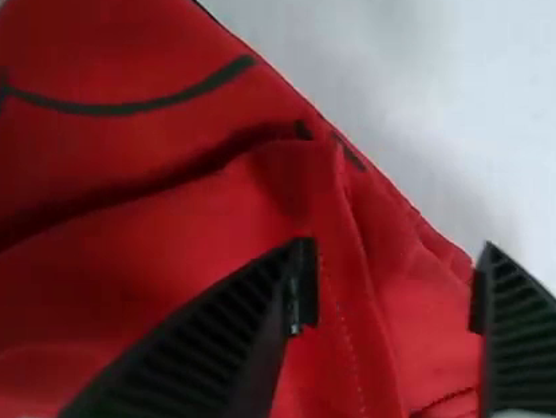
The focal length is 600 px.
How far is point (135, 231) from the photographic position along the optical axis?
147 millimetres

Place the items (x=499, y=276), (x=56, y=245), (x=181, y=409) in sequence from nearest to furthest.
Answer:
(x=181, y=409), (x=499, y=276), (x=56, y=245)

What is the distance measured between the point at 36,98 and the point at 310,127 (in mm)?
65

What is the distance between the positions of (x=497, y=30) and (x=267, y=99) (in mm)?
65

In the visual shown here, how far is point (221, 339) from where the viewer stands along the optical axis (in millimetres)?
102

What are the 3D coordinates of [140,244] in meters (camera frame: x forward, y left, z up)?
(0.147, 0.032, -0.008)

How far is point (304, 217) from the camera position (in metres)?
0.147

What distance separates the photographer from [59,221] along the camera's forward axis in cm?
15.3

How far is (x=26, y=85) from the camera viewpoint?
0.148 meters

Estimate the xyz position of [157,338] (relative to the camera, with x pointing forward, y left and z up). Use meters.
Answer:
(0.101, 0.019, -0.020)

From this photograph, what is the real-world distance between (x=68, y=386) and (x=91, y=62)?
0.252ft

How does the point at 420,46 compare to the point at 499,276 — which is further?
the point at 420,46

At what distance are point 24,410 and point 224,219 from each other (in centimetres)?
6.5

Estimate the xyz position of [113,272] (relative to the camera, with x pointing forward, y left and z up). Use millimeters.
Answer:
(147, 38, -15)

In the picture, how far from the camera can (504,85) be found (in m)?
0.159

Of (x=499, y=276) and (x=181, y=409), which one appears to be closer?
(x=181, y=409)

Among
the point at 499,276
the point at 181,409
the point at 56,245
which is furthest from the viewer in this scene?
the point at 56,245

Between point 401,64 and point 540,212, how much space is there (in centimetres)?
6.0

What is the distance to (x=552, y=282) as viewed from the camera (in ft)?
0.571

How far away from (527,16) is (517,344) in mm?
99

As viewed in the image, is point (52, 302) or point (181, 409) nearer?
point (181, 409)

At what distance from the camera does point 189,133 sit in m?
0.152

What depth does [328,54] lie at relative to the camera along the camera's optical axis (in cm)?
15.8
